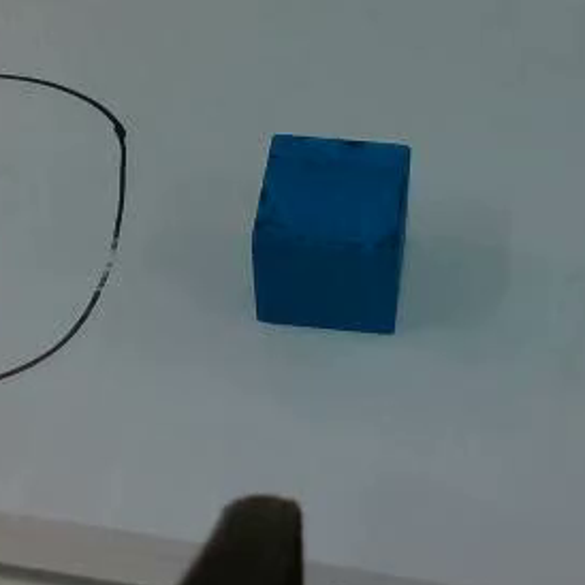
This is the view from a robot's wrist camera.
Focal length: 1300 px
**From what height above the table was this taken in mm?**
384 millimeters

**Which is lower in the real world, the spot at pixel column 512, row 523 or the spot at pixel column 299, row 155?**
the spot at pixel column 512, row 523

